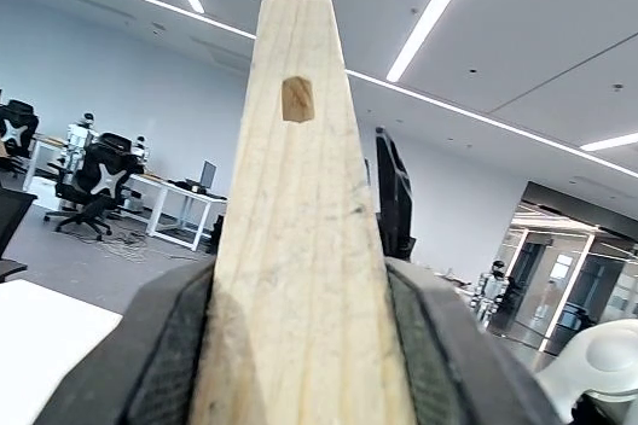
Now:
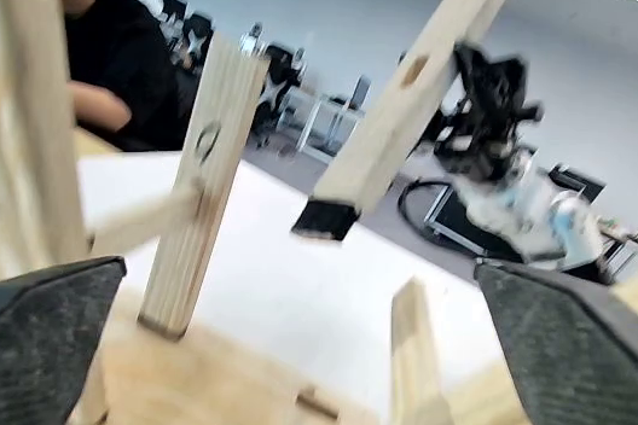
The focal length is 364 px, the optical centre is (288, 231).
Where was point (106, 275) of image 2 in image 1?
on the gripper
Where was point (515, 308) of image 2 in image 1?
on the gripper
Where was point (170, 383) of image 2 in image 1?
out of view
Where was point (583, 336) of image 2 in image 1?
on the gripper
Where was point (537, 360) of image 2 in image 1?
on the gripper
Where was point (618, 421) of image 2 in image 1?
on the gripper
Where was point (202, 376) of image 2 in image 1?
out of view
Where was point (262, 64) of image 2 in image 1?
out of view
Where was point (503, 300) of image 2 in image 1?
on the gripper
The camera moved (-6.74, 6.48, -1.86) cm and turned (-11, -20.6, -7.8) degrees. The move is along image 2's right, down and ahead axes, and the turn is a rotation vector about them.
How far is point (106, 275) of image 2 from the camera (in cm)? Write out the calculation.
Match in image 1: it moves with the camera, so can't triangulate
Estimated depth: about 8.9 cm
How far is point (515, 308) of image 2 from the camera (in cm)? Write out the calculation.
Match in image 1: it moves with the camera, so can't triangulate
Estimated depth: about 8.3 cm
